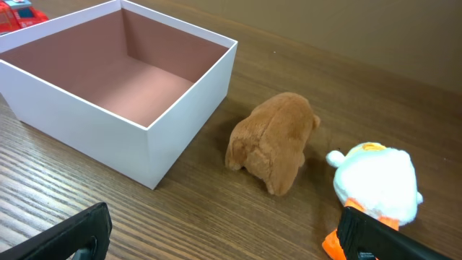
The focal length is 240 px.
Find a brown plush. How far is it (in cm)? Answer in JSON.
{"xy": [275, 141], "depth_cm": 22.4}
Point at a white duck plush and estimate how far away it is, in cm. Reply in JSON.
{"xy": [376, 185], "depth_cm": 22.2}
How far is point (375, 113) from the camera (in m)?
0.42
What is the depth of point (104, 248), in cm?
8.9
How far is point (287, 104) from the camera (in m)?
0.24
